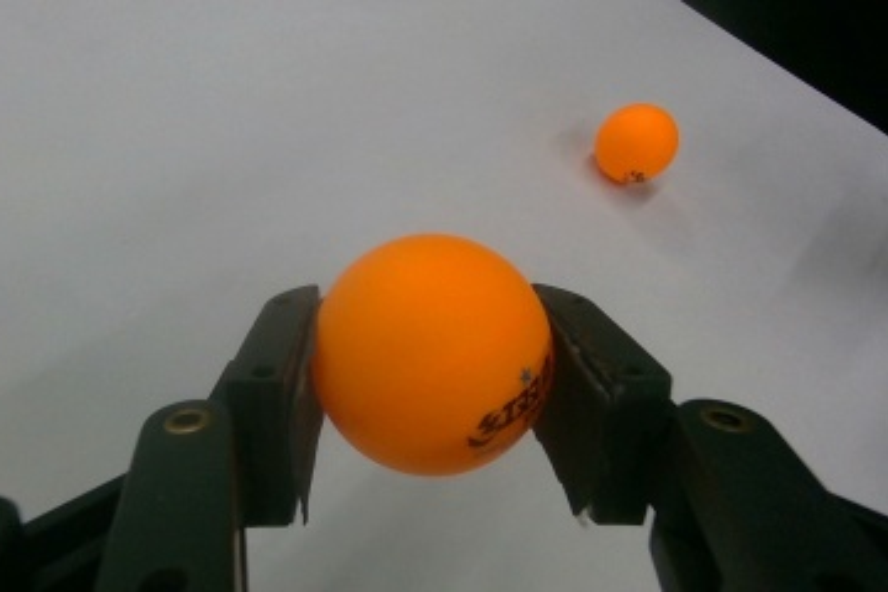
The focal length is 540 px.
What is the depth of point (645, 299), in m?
0.247
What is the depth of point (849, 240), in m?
0.310
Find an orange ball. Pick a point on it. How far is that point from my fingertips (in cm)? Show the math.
Where the fingertips would meet: pixel (421, 326), depth ≈ 11.2 cm
Orange ball: pixel (635, 144), depth ≈ 26.3 cm
Ahead = object depth - fingertip depth = 26.3 - 11.2 = 15.1 cm
Right of the fingertips ≈ 12.1 cm
Down from the fingertips ≈ -8.1 cm
Total distance = sqrt(ahead^2 + right^2 + down^2) = sqrt(15.1^2 + 12.1^2 + (-8.1)^2) = 21.0 cm
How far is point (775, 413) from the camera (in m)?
0.229
